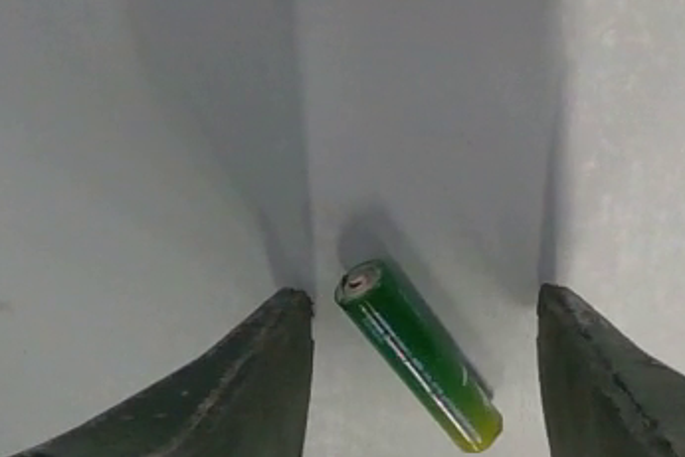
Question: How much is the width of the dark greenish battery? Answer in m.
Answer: 0.011

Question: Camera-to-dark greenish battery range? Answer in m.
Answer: 0.142

